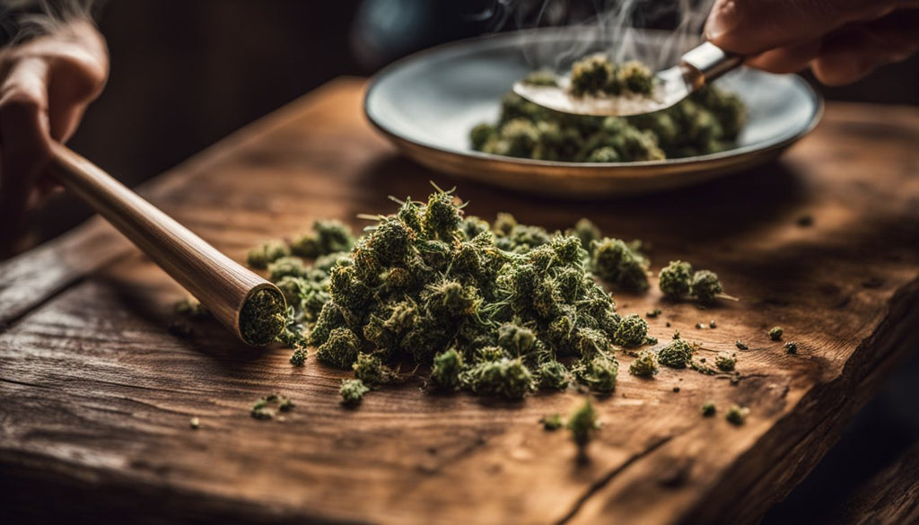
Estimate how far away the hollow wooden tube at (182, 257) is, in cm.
43.1
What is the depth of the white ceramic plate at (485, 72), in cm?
57.1
